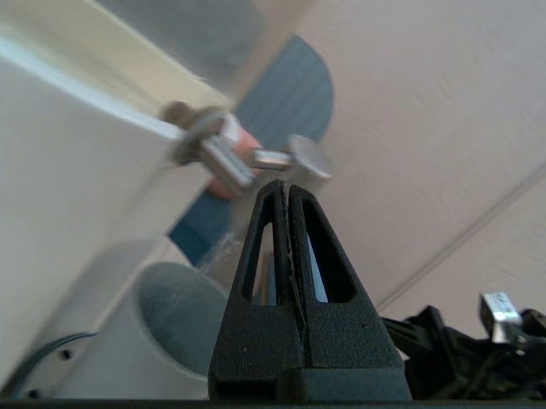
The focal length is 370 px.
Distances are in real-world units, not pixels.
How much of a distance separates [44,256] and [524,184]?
3.382ft

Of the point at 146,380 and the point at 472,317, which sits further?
the point at 472,317

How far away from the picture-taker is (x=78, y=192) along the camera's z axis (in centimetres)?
14.3

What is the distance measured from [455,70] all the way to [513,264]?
50.8cm

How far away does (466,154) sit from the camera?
920 mm

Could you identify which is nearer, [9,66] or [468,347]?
[9,66]

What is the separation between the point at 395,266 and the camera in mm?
1030

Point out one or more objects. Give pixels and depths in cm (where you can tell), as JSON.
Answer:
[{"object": "tap", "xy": [219, 157], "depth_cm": 16.9}, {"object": "cup", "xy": [152, 335]}]

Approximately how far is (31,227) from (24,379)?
0.139 m

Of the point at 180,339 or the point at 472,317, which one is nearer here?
the point at 180,339

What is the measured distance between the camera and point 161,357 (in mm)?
163

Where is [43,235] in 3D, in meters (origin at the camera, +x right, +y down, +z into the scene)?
(-0.096, 0.013, 0.147)

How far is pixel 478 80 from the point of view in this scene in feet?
2.869

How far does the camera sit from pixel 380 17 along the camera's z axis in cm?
88.1

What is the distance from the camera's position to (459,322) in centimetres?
103.3

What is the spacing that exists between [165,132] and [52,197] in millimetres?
51

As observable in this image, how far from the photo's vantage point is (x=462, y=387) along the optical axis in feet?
1.291

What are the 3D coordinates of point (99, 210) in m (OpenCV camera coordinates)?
(-0.075, 0.003, 0.154)
